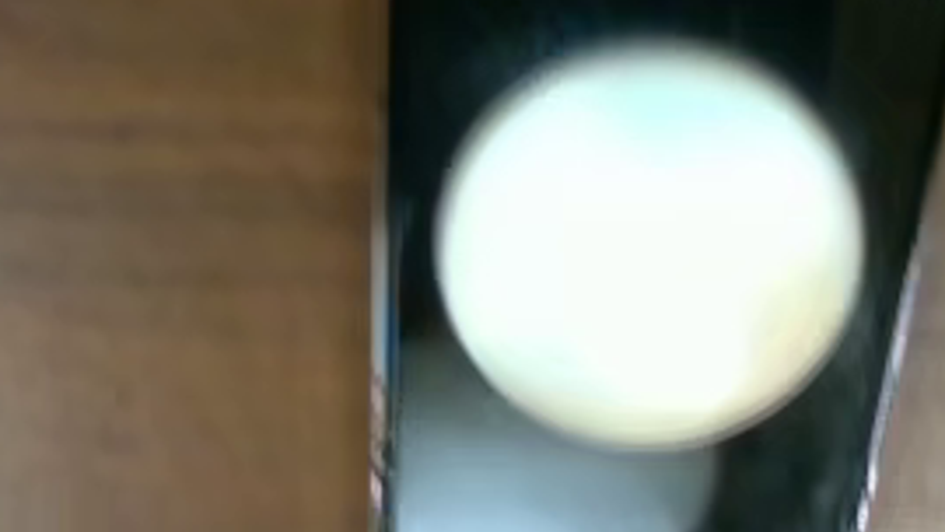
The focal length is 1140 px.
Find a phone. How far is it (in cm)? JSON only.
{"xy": [677, 47], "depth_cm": 14.1}
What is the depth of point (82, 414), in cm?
16.7
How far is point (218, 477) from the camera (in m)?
0.171
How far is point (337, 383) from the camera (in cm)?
16.6
